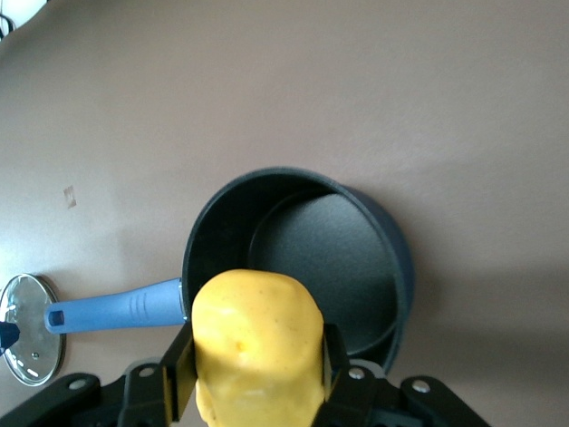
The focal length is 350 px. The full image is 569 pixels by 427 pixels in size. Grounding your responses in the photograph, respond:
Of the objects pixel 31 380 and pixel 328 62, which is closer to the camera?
pixel 328 62

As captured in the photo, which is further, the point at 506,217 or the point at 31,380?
the point at 31,380

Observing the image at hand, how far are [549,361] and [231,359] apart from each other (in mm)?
230

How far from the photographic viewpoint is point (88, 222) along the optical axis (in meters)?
0.48

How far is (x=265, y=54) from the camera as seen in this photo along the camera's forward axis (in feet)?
1.13

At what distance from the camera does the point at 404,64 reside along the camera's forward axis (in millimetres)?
281

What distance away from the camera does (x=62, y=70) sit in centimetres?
50.6

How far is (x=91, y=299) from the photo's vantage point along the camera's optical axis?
316mm

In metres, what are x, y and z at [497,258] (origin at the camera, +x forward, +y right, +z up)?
(0.250, 0.154, -0.033)

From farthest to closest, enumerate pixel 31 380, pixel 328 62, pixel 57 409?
pixel 31 380
pixel 328 62
pixel 57 409

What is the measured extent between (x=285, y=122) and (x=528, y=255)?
0.738 feet

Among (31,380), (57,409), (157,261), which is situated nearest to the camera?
(57,409)

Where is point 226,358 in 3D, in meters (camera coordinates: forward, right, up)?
(0.132, -0.022, -0.055)

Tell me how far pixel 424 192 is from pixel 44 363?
563 millimetres

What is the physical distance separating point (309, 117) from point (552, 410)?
0.29 m

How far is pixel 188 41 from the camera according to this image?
15.52 inches

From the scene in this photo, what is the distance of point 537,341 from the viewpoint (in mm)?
238

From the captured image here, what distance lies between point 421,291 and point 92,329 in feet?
0.94

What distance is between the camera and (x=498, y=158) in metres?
0.25

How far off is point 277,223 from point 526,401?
9.10 inches

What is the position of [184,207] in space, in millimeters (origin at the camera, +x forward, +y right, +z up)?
(396, -113, 7)

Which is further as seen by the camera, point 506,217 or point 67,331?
point 67,331

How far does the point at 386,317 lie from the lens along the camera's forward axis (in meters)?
0.28
